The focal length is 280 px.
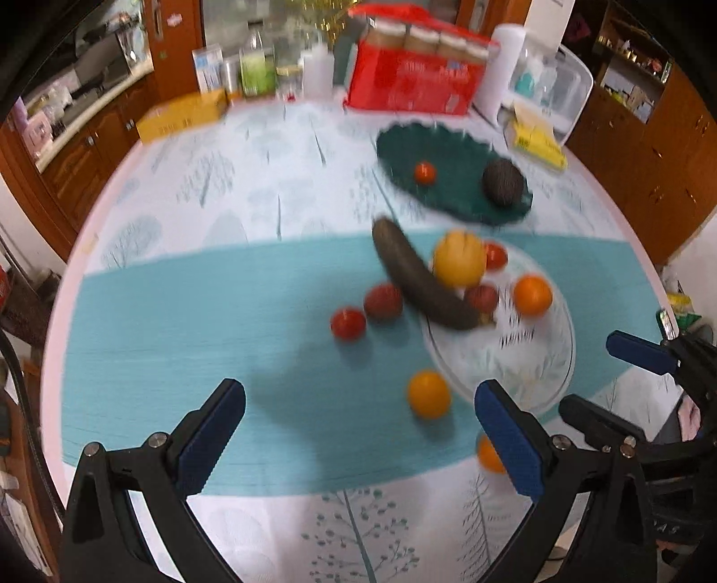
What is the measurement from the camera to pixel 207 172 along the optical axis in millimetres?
314

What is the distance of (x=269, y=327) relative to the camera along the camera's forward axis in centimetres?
22.3

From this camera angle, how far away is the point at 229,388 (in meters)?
0.10

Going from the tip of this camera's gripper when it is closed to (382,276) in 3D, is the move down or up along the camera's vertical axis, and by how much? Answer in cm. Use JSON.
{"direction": "up", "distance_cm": 6.0}

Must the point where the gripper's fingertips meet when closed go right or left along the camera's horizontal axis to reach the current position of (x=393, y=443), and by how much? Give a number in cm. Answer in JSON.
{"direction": "right", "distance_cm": 2.8}

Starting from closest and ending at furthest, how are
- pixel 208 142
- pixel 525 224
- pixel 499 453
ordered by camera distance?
pixel 499 453 → pixel 525 224 → pixel 208 142

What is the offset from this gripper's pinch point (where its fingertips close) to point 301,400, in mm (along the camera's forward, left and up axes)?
(68, 42, -39)

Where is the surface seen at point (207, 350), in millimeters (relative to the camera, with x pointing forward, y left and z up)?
(206, 126, -40)

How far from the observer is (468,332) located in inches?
9.40

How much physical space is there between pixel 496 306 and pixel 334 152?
0.30 metres

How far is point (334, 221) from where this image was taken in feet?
0.94

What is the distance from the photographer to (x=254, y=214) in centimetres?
28.1

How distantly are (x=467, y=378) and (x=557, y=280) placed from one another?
0.20m

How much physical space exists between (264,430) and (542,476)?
0.18 meters

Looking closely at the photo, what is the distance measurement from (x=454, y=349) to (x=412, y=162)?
27.0cm

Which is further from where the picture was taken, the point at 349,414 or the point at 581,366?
the point at 581,366

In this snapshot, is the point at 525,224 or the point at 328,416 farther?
the point at 525,224

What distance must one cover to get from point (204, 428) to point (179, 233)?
0.27 metres

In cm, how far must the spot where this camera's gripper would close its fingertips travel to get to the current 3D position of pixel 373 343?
9.6

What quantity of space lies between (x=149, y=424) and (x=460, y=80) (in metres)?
0.70

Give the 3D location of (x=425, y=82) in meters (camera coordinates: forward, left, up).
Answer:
(0.383, -0.129, 0.416)

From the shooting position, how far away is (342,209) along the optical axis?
296mm

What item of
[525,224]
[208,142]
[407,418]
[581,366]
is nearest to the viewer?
[407,418]

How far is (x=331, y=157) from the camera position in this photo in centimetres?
34.5

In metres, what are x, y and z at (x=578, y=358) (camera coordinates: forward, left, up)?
(0.238, -0.257, -0.063)

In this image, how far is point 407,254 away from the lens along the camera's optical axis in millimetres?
234

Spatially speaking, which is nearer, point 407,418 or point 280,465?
point 280,465
